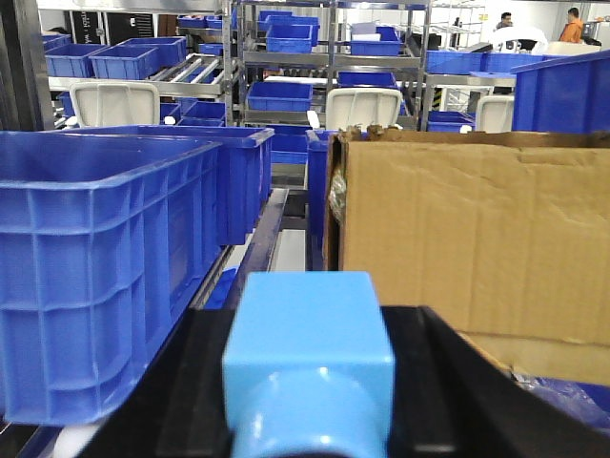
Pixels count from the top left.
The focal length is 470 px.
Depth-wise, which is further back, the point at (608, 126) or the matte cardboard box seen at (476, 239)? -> I think the point at (608, 126).
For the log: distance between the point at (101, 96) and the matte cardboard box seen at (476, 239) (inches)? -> ~84.3 inches
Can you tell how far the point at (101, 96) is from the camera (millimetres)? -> That's 2157 millimetres.
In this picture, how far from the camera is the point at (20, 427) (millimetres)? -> Close to 323 millimetres.
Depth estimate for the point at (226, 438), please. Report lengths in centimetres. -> 7.5 centimetres, roughly.
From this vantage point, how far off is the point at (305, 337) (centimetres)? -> 8.7 centimetres from the camera.
